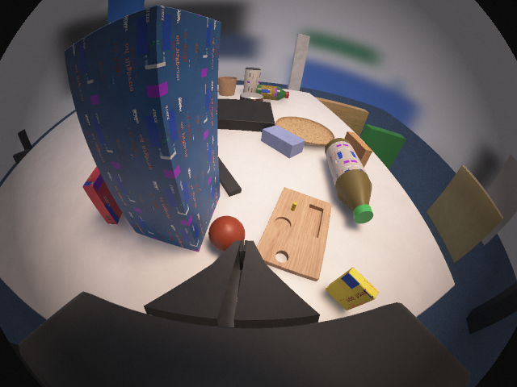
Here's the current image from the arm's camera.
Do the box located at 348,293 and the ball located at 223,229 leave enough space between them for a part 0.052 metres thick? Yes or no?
Yes.

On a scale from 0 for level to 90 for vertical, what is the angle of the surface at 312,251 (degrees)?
Approx. 0 degrees.

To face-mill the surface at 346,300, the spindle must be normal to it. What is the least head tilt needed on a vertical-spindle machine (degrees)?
Approx. 90 degrees.

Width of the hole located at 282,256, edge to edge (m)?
Approx. 0.016 metres.

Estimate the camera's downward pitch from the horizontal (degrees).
Approx. 45 degrees.

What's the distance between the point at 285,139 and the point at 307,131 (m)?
Approx. 0.149 metres.

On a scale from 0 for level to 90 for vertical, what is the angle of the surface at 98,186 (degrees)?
Approx. 90 degrees.

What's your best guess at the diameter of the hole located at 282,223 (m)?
Approx. 0.023 metres.

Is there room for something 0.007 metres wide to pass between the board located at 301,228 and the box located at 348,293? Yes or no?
Yes.

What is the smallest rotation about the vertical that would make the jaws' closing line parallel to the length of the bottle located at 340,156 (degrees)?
Approx. 82 degrees.

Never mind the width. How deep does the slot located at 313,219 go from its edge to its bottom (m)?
Approx. 0.007 metres.

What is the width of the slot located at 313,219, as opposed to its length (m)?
Approx. 0.023 metres.

